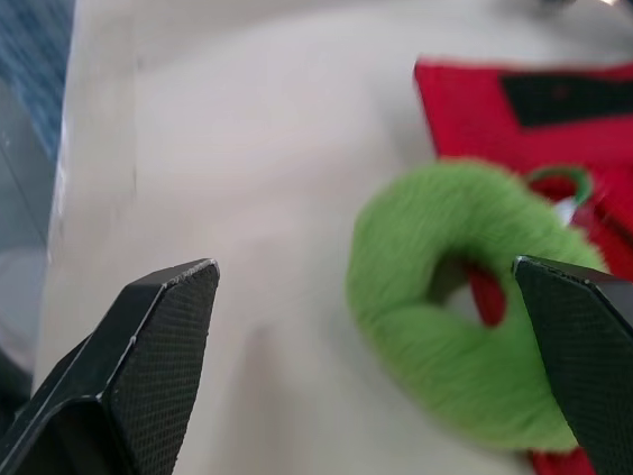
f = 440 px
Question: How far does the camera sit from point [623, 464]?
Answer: Close to 2.5 inches.

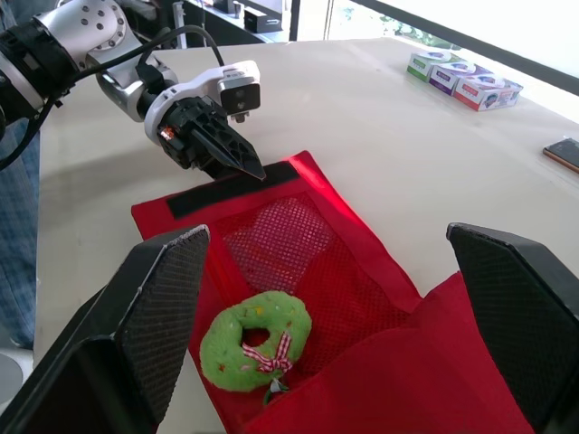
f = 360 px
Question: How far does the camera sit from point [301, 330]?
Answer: Close to 9.4 inches.

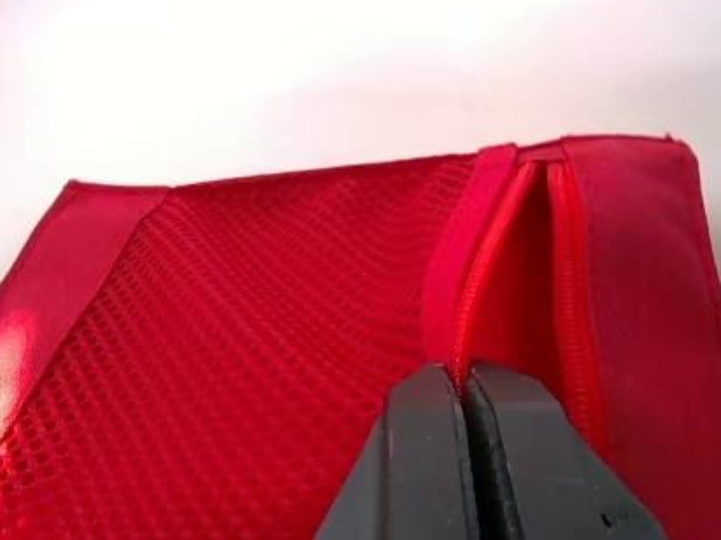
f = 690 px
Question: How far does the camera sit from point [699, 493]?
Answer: Close to 3.9 inches.

